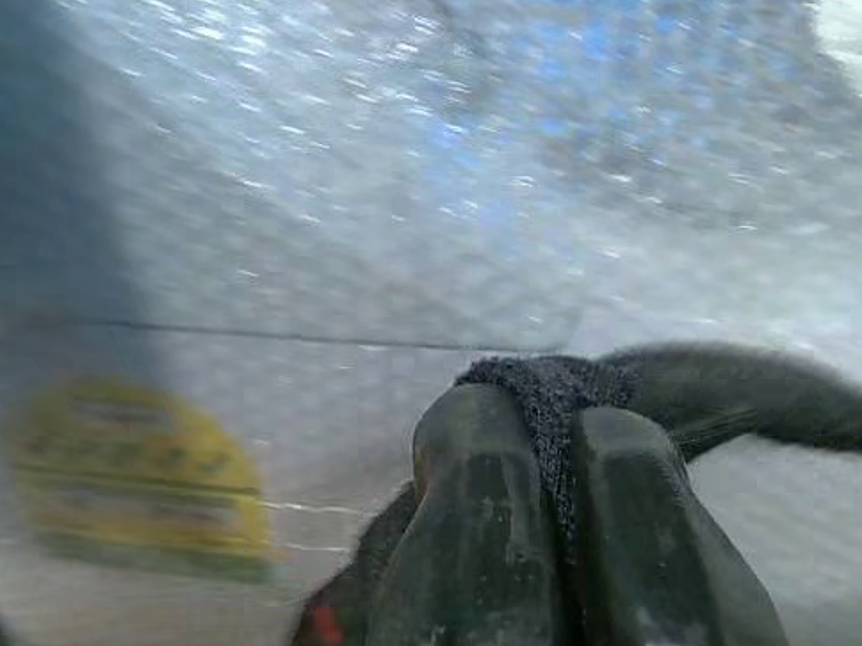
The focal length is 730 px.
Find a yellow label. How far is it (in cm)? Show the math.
Pixel: (134, 467)
Opposite edges: (11, 459), (262, 489)
Size in pixels = sqrt((262 - 11)**2 + (489 - 459)**2) = 253 px
Real size ~ 7.6 cm
Depth = focal length * real size / size in pixels = 730 * 7.6 / 253 = 21.9 cm
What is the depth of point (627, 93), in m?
0.179
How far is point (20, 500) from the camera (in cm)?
22.6
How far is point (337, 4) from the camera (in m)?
0.169
